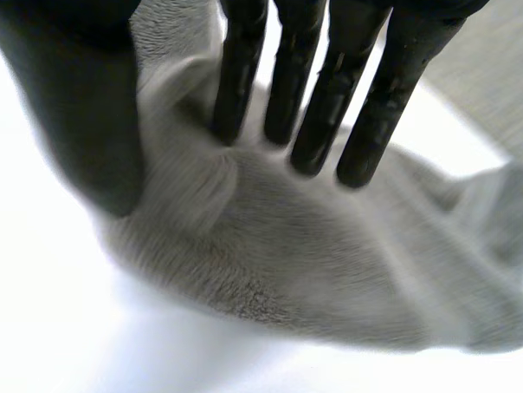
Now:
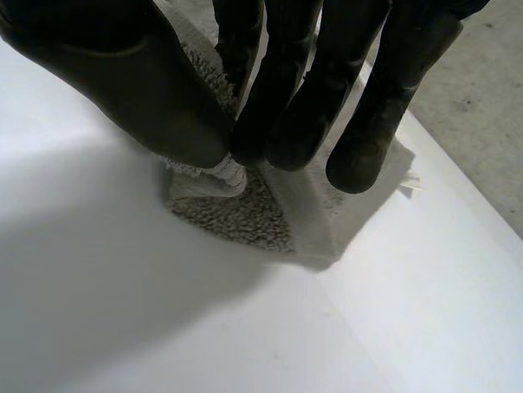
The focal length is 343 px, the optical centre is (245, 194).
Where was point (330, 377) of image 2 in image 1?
out of view
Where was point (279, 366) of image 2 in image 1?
out of view
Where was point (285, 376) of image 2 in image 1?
out of view
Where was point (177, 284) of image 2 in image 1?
out of view
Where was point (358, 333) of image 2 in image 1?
out of view
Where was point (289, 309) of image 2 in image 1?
out of view
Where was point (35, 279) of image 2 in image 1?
out of view
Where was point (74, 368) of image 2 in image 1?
out of view
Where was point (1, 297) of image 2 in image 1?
out of view
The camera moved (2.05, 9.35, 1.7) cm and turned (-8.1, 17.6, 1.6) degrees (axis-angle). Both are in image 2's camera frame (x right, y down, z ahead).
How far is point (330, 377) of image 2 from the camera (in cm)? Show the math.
In image 1: out of view, so can't triangulate
Depth ~ 15.8 cm
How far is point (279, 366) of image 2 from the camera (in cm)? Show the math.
In image 1: out of view, so can't triangulate
Depth ~ 14.4 cm
